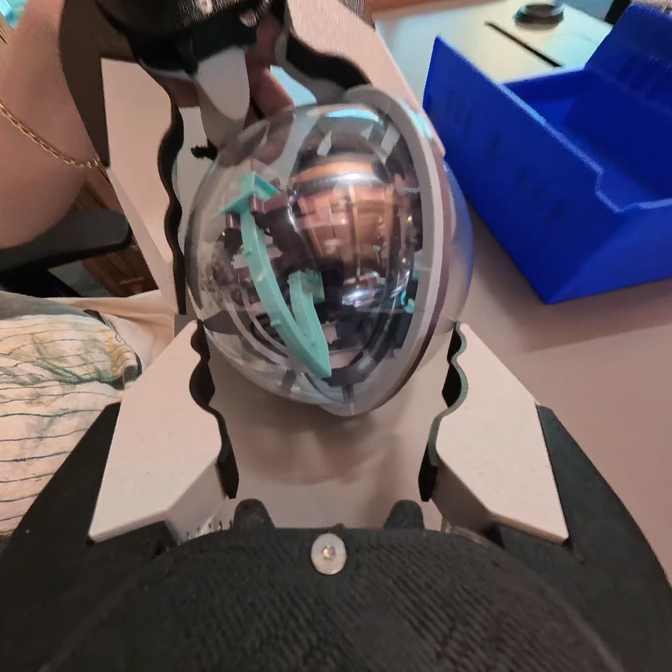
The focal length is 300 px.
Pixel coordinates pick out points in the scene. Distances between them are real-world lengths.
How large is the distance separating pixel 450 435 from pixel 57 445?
0.242 m

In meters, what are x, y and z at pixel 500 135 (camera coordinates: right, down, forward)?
(0.136, -0.165, 0.259)

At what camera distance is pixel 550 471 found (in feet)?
0.222

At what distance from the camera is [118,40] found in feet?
0.398

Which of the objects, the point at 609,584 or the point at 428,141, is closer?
the point at 609,584

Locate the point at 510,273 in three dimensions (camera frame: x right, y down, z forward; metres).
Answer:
(0.157, -0.055, 0.281)

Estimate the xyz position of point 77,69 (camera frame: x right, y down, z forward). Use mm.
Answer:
(-102, -105, 119)

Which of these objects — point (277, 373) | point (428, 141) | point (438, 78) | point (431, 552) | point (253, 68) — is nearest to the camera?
point (431, 552)

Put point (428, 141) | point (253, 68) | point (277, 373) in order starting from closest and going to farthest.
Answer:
point (428, 141)
point (277, 373)
point (253, 68)

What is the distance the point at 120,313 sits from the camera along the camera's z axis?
1.053 ft

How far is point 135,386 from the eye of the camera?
87 millimetres

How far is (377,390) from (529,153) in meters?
0.231

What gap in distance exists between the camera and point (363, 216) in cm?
11.3

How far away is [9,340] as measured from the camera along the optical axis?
20.7cm

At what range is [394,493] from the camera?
0.189 meters

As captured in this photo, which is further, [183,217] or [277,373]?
[183,217]

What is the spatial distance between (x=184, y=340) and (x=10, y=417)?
168 millimetres

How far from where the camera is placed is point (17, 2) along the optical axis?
3.431 metres

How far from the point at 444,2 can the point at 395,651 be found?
1016 millimetres

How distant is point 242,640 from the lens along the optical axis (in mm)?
40

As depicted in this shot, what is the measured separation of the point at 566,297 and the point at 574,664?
0.275 metres

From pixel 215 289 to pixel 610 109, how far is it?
1.598 feet

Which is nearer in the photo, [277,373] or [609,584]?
[609,584]
